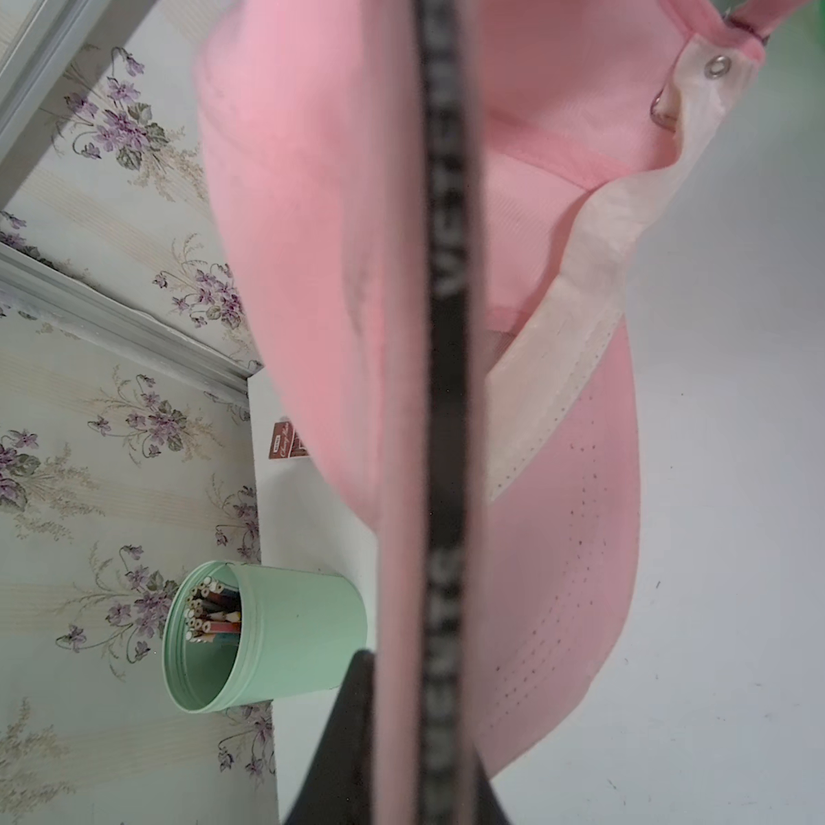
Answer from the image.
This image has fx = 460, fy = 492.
Q1. How big a vertical shift, in the gripper's frame, aims the gripper at the pink fabric baseball cap at x=601, y=176?
A1. Up by 82 mm.

Q2. Do we move right or left to line up with the pink fabric baseball cap at x=601, y=176?
A2. Right.

Q3. How far away does the pink fabric baseball cap at x=601, y=176 sit from the point where this was shot?
A3. 170 mm.

